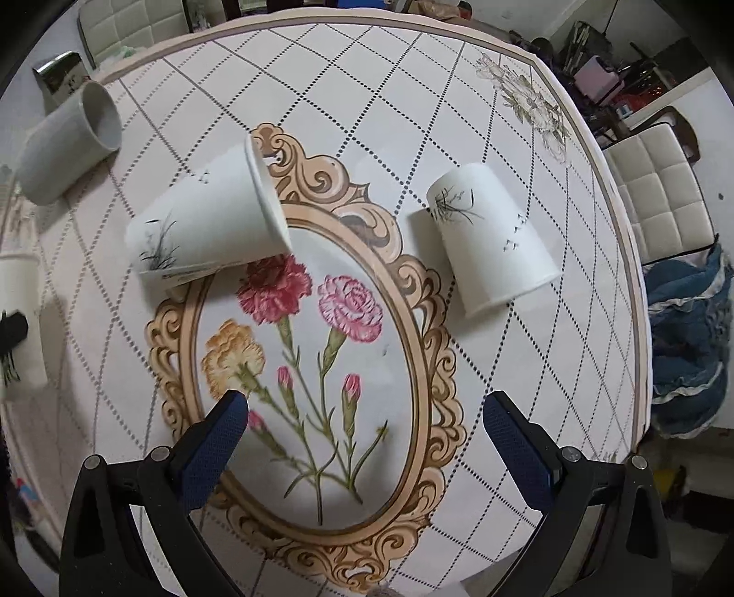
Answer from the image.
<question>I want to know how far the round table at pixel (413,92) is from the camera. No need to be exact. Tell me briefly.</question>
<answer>Close to 8 inches.</answer>
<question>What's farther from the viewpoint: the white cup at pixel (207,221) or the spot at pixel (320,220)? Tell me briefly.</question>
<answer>Probably the spot at pixel (320,220).</answer>
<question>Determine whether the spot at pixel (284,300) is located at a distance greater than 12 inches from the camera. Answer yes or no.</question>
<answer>no</answer>
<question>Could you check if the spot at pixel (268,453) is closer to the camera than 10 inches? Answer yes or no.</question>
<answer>yes</answer>
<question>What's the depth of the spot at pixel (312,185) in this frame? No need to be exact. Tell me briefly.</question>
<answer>7 inches or so.</answer>
